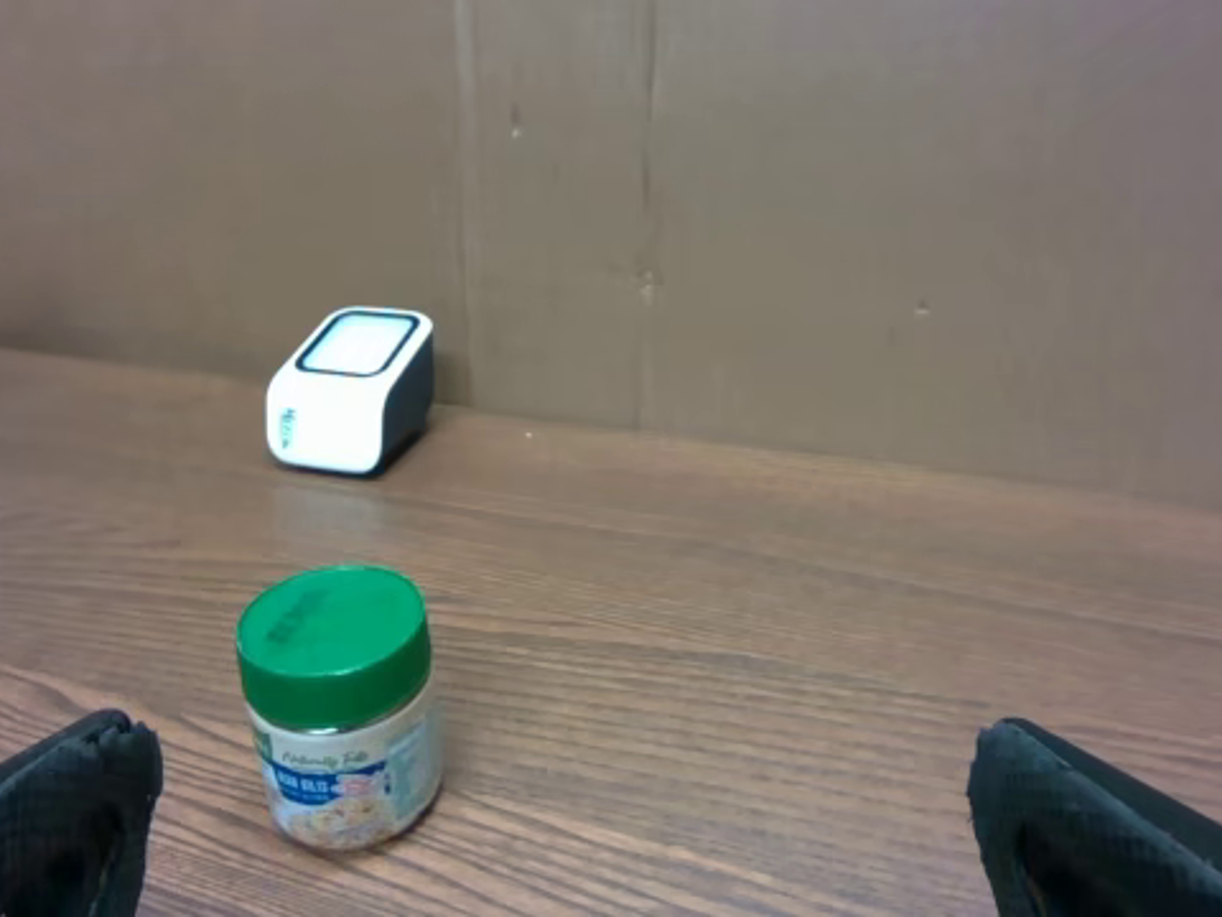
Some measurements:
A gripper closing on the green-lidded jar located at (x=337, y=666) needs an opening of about 6.0 cm.
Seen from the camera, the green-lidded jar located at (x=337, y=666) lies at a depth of 26.9 cm.
